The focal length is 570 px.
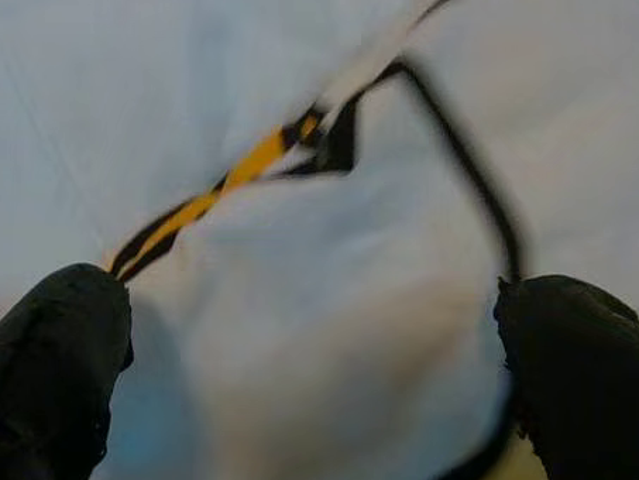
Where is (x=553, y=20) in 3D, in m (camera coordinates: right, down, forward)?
(0.049, -0.046, 0.125)

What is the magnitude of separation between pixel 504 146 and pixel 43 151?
10.4 cm

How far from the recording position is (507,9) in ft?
0.42

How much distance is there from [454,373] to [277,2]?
10.2 centimetres

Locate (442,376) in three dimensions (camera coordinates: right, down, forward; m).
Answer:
(0.024, 0.027, 0.113)

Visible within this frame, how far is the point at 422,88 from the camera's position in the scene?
129 millimetres

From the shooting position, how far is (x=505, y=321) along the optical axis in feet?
0.33

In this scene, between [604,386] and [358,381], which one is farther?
[358,381]

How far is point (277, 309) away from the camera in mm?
115

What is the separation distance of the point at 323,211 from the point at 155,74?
57mm

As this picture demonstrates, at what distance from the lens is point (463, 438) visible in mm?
111

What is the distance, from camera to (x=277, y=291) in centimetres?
11.7

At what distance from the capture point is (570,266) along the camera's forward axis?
0.12 meters

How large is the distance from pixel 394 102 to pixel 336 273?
0.134 ft

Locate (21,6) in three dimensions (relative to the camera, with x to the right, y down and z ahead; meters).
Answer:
(-0.077, -0.060, 0.141)

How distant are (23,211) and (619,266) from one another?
0.13 meters

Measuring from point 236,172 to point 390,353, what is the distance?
0.05m

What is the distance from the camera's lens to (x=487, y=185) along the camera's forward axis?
0.406 ft

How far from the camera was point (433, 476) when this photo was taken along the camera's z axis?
4.34 inches

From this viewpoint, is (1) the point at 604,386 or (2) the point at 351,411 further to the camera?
(2) the point at 351,411
